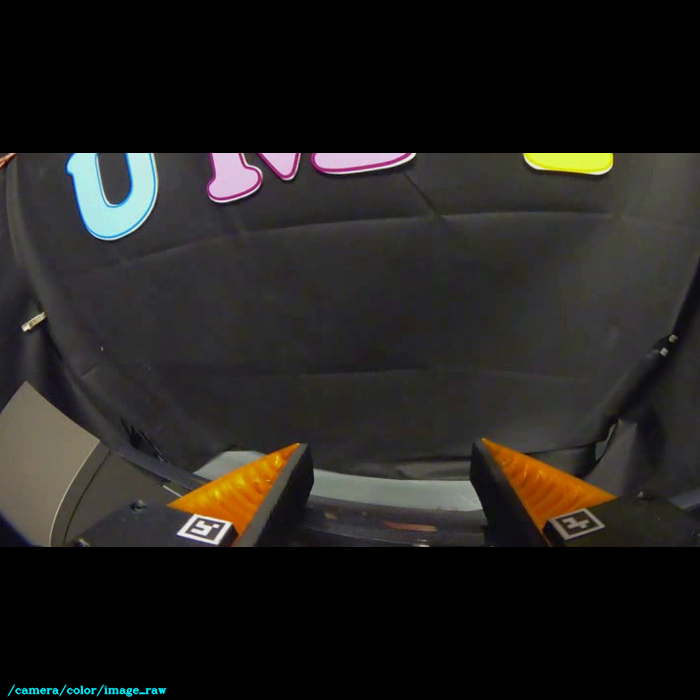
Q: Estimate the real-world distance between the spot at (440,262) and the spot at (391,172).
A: ~21 centimetres
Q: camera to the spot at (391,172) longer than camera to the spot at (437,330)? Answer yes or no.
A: No.
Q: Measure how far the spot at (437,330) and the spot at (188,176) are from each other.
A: 65 centimetres or so.
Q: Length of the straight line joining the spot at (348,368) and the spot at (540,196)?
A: Close to 60 centimetres.
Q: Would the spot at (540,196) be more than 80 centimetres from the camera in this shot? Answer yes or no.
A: No.
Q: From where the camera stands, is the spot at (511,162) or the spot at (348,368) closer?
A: The spot at (511,162) is closer to the camera.
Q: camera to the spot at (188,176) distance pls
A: Estimated at 48 centimetres.
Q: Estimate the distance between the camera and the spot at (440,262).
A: Its depth is about 54 centimetres.
